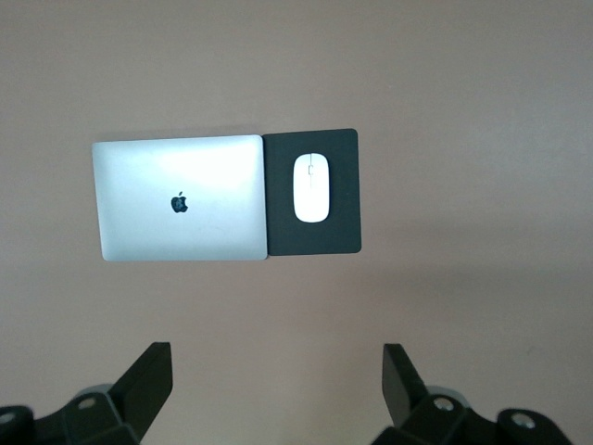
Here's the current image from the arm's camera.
Operator: distance from camera to pixel (506, 300)?
A) 276 mm
B) 126 mm
C) 606 mm
D) 57 mm
Robot: C
Operator: Looking at this photo, what's the depth of pixel (215, 162)?
A) 605 mm
B) 424 mm
Robot: A
Operator: What's the range from the camera to pixel (348, 43)?
A) 2727 mm
B) 1251 mm
C) 574 mm
Robot: C
Operator: camera to pixel (227, 393) distance pls
A) 971 mm
B) 669 mm
Robot: B
Operator: Of pixel (436, 88) and pixel (49, 263), which one is farther from the camera?
A) pixel (49, 263)
B) pixel (436, 88)
Robot: A
Operator: camera to pixel (474, 149) distance pls
A) 978 mm
B) 1650 mm
C) 579 mm
Robot: C
Operator: If you stretched a string from pixel (49, 263) straight to pixel (348, 43), how long would it be?
A) 1037 mm
B) 423 mm
C) 662 mm
D) 270 mm
Robot: C
